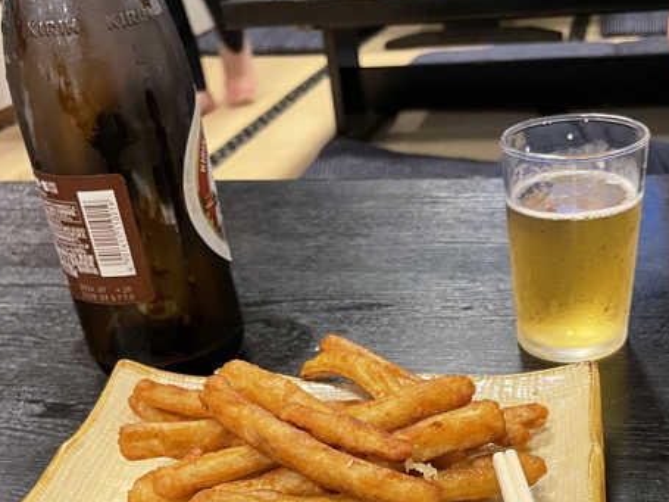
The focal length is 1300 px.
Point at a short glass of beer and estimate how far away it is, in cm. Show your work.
Pixel: (572, 231)
Opposite edges: (569, 361), (575, 117)
Apparent span = sqrt((575 - 569)^2 + (361 - 117)^2) = 244 px
Actual span: about 9.2 cm
Depth = focal length * actual span / apparent span = 1300 * 9.2 / 244 = 49.0 cm
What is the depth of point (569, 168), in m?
0.484
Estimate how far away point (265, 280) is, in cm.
59.7
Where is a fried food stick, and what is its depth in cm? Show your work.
Pixel: (255, 461)
Opposite edges: (155, 488), (469, 384)
Apparent span = sqrt((469 - 155)^2 + (488 - 384)^2) = 331 px
Actual span: about 10.1 cm
Depth = focal length * actual span / apparent span = 1300 * 10.1 / 331 = 39.7 cm
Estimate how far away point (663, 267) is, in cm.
58.2
